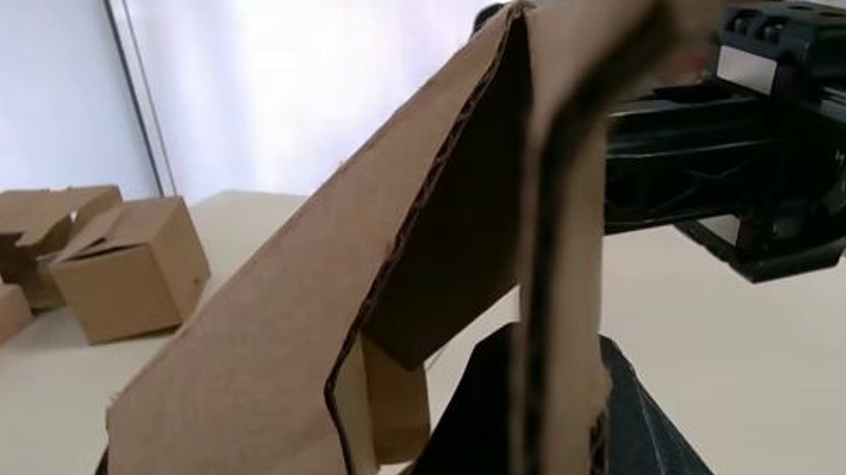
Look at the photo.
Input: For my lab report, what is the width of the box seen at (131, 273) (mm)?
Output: 122 mm
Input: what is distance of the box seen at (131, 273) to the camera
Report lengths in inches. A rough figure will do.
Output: 19 in
